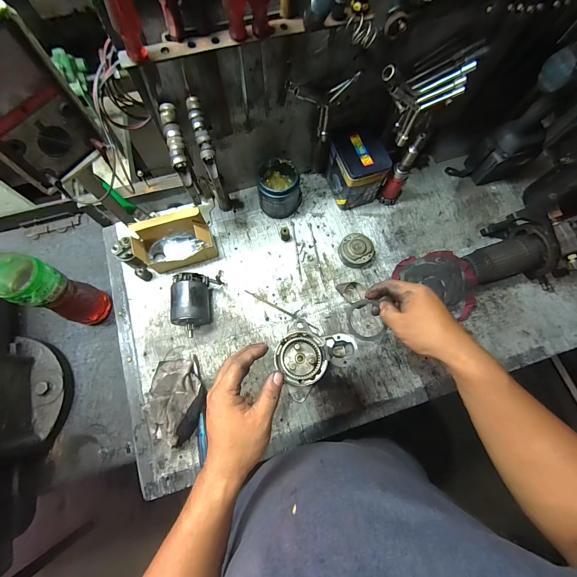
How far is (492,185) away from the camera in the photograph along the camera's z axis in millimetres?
704

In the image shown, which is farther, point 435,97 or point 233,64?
point 435,97

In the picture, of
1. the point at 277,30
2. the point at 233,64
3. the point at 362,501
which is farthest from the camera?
the point at 233,64

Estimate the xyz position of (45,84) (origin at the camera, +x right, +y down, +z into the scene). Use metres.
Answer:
(-0.299, -0.251, 0.349)

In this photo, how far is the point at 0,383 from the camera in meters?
0.494

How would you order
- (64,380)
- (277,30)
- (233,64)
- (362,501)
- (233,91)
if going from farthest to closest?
(64,380) → (233,91) → (233,64) → (277,30) → (362,501)

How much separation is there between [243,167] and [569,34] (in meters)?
0.655

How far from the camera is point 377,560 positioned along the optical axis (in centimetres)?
22.0

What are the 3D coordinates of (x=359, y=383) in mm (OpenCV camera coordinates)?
(143, 192, 573)

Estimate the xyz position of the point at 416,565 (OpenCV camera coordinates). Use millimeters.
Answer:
(93, 201, 206)

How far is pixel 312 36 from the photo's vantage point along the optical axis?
0.413 meters

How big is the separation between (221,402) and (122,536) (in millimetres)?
1457

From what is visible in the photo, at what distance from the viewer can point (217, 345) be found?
0.590 metres

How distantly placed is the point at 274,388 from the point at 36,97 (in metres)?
0.463

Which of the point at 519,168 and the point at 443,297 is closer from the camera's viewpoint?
the point at 443,297

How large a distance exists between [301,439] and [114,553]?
4.323ft

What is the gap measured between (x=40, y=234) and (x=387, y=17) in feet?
2.778

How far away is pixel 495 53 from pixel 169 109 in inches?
23.29

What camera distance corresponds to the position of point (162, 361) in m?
0.578

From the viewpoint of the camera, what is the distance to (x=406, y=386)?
575 mm

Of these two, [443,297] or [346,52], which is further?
[443,297]

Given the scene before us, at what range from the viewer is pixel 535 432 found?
314 millimetres

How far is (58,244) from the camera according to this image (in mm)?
696
